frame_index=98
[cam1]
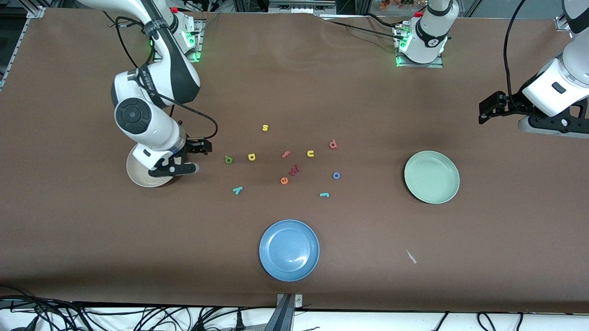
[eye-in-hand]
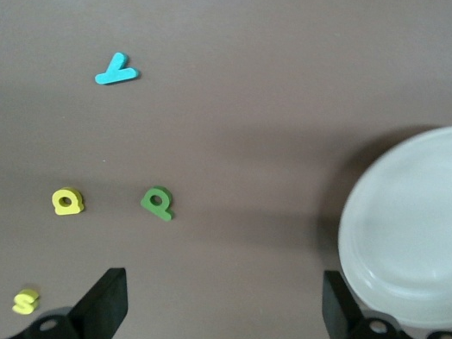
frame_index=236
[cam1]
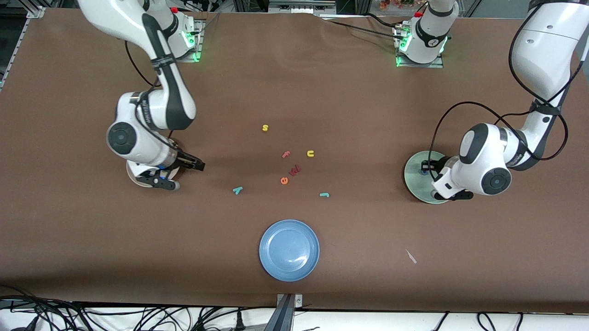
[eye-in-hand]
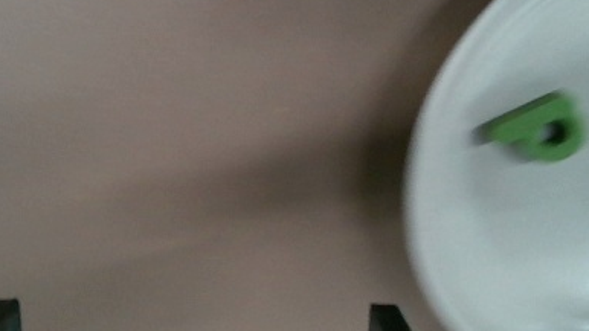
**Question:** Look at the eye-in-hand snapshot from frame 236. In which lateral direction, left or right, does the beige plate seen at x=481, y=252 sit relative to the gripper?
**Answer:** right

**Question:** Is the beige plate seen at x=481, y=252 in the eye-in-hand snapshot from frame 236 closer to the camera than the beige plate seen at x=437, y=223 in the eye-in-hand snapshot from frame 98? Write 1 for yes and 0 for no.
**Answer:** 1

